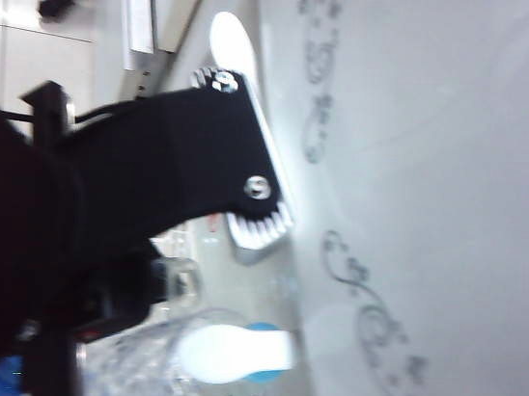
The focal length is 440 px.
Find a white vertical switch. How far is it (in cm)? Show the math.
Location: (223, 353)
Edge pixels: (234, 326), (234, 382)
Apparent span = 382 - 326 = 56 px
True span ≈ 2.0 cm
Distance = focal length · true span / apparent span = 440 · 2.0 / 56 = 15.7 cm
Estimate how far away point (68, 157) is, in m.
0.16
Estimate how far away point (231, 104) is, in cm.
15.6
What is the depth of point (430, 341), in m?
0.11
